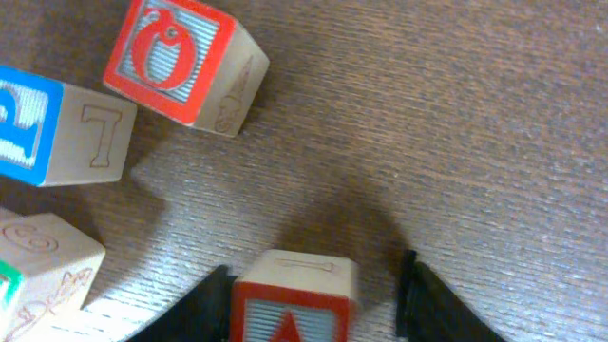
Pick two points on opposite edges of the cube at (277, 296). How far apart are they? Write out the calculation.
Physical span ≈ 3.0 cm
Edges: (233, 295), (355, 298)
Span in pixels = √((355 − 233)² + (298 − 295)²) = 122 px
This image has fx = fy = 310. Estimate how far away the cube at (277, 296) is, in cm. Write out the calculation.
Depth = focal length × physical span / span in pixels = 310 × 3.0 / 122 = 7.6 cm
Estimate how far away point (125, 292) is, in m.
0.117
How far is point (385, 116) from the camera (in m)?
0.101
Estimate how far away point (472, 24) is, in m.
0.096
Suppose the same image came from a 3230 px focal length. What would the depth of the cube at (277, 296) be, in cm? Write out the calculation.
Depth = focal length × physical span / span in pixels = 3230 × 3.0 / 122 = 79.4 cm
